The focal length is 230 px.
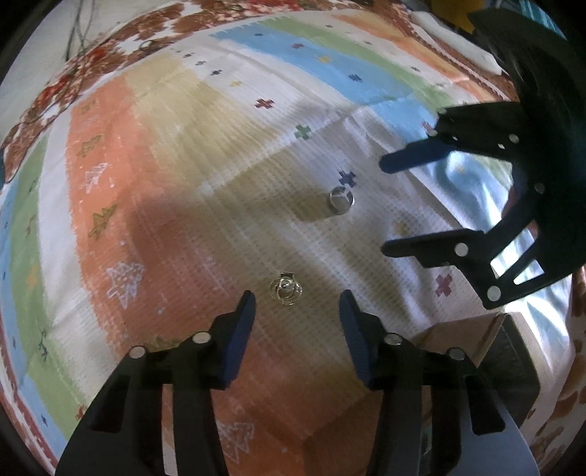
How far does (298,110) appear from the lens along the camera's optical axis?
0.632ft

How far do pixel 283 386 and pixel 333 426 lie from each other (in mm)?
47

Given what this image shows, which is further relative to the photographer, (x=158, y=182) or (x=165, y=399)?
(x=158, y=182)

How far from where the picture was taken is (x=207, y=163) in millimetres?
167

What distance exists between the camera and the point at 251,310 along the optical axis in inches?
4.35

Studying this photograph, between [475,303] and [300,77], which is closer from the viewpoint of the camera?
[475,303]

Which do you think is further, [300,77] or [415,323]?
[300,77]

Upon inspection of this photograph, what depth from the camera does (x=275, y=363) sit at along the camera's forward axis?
126mm

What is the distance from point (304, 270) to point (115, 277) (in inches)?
5.78

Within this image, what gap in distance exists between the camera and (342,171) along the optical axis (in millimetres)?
172

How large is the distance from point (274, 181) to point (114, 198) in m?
0.150

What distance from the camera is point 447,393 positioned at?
5.0cm

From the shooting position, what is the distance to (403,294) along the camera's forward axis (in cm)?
14.4

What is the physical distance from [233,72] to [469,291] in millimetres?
348

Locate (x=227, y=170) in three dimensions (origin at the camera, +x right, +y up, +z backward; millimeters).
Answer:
(-54, 56, -165)

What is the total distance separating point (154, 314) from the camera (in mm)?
127

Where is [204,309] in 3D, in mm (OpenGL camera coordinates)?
(-60, -44, -133)
